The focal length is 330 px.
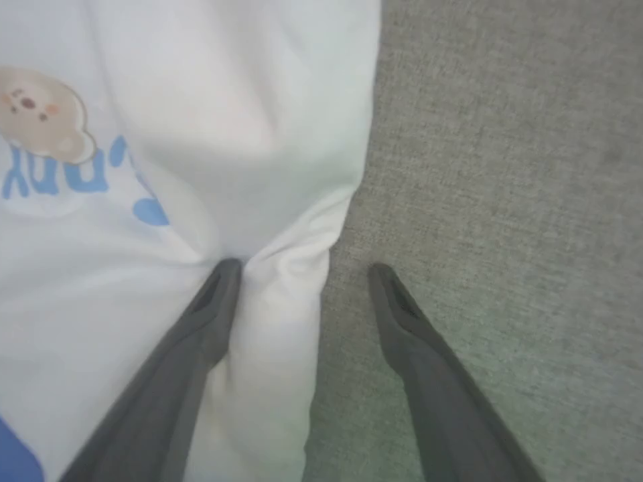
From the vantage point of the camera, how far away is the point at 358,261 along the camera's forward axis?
0.338 feet

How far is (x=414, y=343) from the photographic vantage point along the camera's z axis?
7.9cm

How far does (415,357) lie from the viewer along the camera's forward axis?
77 millimetres

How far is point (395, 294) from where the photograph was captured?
91mm
